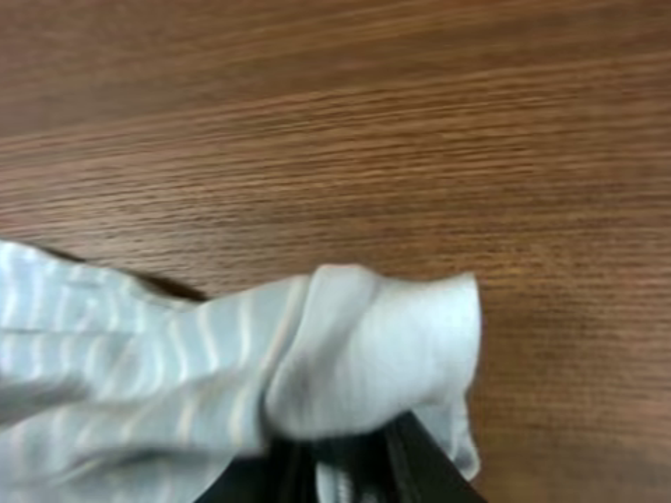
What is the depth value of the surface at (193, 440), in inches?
Approx. 4.6 inches.
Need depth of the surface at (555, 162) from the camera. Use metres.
Approx. 0.109 metres.
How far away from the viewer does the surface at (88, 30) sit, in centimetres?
Approx. 15.5 centimetres.
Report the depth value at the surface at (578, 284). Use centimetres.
Approx. 10.3 centimetres.
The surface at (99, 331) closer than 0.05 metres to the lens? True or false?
False.
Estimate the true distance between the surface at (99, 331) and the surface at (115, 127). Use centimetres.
Approx. 6.4 centimetres.
